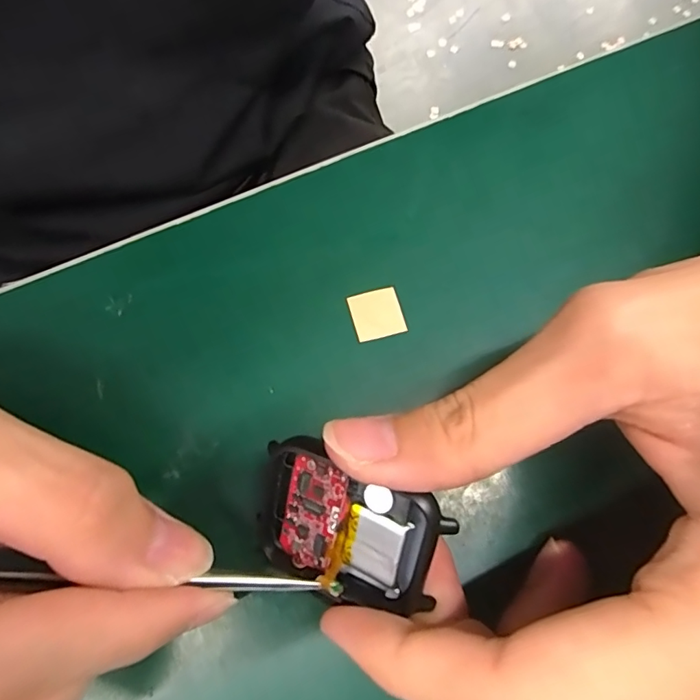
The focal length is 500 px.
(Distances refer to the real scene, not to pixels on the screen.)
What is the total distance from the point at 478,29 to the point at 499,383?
51.17 inches

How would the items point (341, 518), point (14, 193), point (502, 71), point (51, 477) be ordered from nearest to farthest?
point (51, 477), point (341, 518), point (14, 193), point (502, 71)

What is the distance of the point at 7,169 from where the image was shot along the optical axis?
0.296 meters

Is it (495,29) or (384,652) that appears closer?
(384,652)

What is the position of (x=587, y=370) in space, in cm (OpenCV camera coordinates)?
(4.7, 0.4, 10.0)

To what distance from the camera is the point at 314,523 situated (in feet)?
0.413

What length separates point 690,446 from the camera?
0.093m

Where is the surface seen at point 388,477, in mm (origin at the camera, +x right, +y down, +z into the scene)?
(8, 27, 106)

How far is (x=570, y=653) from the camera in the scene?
82 mm

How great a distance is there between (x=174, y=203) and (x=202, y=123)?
0.056 meters

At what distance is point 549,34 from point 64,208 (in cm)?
123.2

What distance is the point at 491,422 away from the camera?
0.104 meters

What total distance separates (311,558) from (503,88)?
119.7 cm

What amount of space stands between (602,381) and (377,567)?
2.63 inches

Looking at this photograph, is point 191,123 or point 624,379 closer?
point 624,379

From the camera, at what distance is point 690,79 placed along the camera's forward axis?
0.185m

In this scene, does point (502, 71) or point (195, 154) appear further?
point (502, 71)

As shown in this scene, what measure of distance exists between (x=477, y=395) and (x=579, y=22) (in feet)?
4.616

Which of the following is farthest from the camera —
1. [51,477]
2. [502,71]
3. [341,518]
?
[502,71]

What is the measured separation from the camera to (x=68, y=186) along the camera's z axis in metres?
0.314

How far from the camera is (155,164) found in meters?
0.325

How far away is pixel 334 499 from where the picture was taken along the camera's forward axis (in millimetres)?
122

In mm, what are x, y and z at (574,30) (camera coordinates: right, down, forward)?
(518, -739, 1162)
